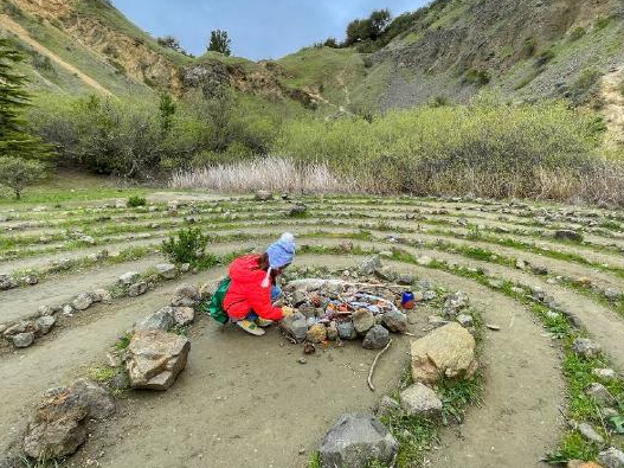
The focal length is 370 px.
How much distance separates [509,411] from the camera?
10.6 feet

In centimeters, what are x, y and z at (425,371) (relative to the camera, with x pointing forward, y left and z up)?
(349, -107, -125)

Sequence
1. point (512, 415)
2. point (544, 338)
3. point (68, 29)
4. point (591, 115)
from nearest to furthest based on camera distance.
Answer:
point (512, 415)
point (544, 338)
point (591, 115)
point (68, 29)

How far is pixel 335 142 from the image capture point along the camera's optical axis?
1635 cm

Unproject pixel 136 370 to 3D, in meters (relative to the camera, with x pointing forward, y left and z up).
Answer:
(3.62, 1.55, -1.21)

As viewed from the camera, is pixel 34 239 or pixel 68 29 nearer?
pixel 34 239

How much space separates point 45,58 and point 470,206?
3548cm

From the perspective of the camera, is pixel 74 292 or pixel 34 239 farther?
pixel 34 239

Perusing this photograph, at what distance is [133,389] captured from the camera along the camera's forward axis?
12.1ft

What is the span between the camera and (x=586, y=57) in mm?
22952

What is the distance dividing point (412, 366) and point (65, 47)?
44.1 m

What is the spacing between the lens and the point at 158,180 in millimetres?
20774

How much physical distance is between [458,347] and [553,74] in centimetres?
2908

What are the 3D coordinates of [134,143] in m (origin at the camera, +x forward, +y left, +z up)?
(20.69, 9.45, 4.94)

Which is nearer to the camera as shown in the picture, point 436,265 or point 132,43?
point 436,265

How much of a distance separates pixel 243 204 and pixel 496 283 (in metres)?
8.14

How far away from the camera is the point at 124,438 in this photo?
3.19 meters

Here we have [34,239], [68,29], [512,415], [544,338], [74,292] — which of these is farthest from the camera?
[68,29]

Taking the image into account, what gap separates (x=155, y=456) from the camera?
3.02 meters

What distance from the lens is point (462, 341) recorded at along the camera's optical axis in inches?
143

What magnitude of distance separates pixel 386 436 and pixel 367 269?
128 inches

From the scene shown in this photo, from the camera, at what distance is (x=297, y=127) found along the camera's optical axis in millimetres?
20067

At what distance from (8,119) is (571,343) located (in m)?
22.3
